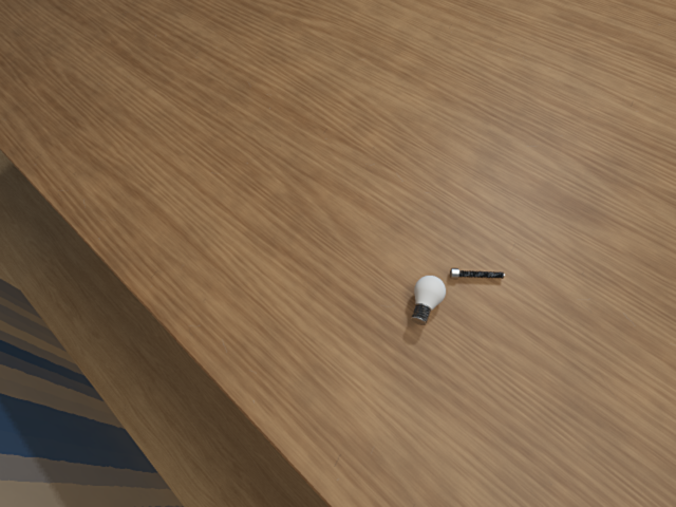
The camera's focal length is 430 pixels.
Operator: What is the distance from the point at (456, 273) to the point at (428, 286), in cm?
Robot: 4.8 cm.
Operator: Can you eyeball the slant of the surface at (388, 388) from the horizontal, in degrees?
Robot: 0 degrees.
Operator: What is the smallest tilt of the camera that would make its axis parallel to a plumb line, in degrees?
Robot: 30 degrees.
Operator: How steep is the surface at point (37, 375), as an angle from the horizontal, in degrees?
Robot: 90 degrees.
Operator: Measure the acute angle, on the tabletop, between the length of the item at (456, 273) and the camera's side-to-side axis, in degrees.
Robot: 5 degrees.
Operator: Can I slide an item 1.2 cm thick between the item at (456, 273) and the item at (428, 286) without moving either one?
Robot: Yep.
